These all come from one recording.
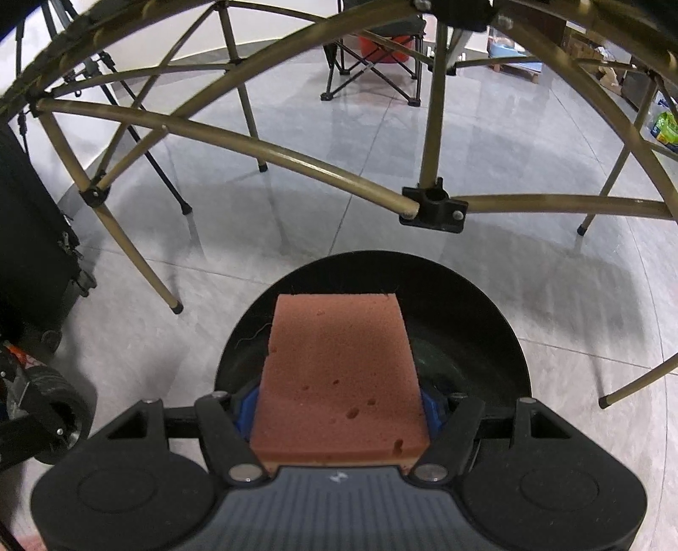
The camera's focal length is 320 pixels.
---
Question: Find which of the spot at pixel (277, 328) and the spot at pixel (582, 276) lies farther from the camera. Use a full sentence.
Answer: Seen from the camera, of the spot at pixel (277, 328) and the spot at pixel (582, 276) the further one is the spot at pixel (582, 276).

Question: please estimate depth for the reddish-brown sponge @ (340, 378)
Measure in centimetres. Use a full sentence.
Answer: Seen from the camera, the reddish-brown sponge @ (340, 378) lies at a depth of 12.3 cm.

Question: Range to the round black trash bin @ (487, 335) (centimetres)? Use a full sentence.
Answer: In camera coordinates, the round black trash bin @ (487, 335) has a depth of 22.5 cm.

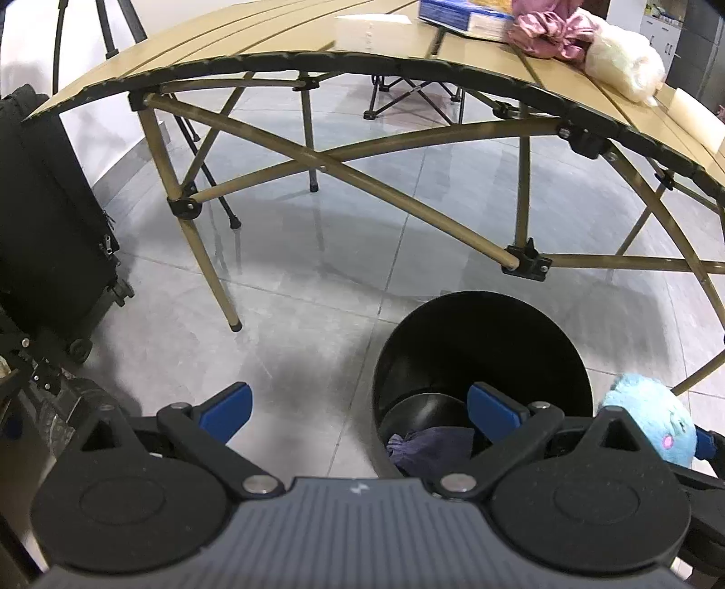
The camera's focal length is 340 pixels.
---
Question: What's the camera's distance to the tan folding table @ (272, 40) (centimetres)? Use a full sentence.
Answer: The depth at the tan folding table @ (272, 40) is 17.3 cm.

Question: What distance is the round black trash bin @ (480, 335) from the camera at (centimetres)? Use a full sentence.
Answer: The depth at the round black trash bin @ (480, 335) is 37.5 cm.

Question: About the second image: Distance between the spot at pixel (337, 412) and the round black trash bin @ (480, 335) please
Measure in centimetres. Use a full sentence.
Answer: The real-world distance between the spot at pixel (337, 412) and the round black trash bin @ (480, 335) is approximately 27.1 cm.

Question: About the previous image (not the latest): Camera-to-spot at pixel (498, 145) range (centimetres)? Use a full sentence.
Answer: The spot at pixel (498, 145) appears at a camera distance of 76.8 cm.

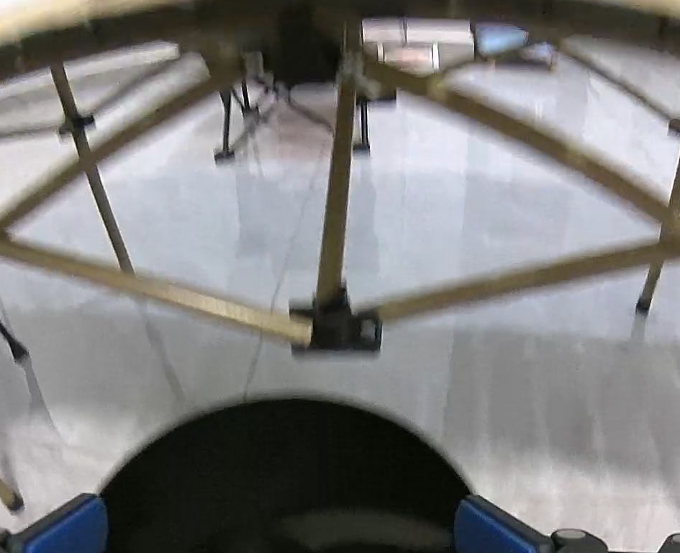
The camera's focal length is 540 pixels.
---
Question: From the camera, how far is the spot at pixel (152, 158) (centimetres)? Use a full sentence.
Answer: The camera sees the spot at pixel (152, 158) at a depth of 124.5 cm.

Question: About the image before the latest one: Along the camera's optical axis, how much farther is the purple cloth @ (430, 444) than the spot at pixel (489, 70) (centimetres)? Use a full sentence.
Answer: From the viewpoint, the purple cloth @ (430, 444) is farther than the spot at pixel (489, 70) by approximately 34.0 cm.

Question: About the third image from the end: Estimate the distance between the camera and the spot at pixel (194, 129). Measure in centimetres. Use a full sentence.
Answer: The spot at pixel (194, 129) has a depth from the camera of 18.3 cm.

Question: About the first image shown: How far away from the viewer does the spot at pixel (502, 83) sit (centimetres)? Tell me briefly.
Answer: The depth of the spot at pixel (502, 83) is 107.2 cm.

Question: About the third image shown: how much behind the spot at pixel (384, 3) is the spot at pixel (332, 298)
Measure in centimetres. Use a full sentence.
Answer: Along the optical axis, the spot at pixel (332, 298) is offset behind the spot at pixel (384, 3) by 16.2 cm.

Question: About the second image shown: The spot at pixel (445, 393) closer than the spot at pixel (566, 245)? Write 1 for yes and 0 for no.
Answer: 1

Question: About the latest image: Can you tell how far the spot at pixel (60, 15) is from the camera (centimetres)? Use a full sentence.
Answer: Measured from the camera, the spot at pixel (60, 15) is 13.2 cm away.

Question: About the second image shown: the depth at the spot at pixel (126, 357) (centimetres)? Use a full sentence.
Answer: Seen from the camera, the spot at pixel (126, 357) lies at a depth of 56.4 cm.

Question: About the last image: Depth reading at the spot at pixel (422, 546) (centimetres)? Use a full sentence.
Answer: The distance between the lens and the spot at pixel (422, 546) is 31.1 cm.

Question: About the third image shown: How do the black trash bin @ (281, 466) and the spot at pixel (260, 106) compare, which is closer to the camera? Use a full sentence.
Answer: Weighing the black trash bin @ (281, 466) against the spot at pixel (260, 106) for camera distance, the nearer is the black trash bin @ (281, 466).

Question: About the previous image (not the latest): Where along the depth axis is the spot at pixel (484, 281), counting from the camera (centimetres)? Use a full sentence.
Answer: The spot at pixel (484, 281) appears at a camera distance of 67.4 cm.

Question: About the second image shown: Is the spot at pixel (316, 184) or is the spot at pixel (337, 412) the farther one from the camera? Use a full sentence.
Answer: Given the spot at pixel (316, 184) and the spot at pixel (337, 412), the farther one from the lens is the spot at pixel (316, 184).

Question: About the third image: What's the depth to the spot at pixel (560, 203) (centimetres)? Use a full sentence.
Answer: The camera is separated from the spot at pixel (560, 203) by 97.4 cm.

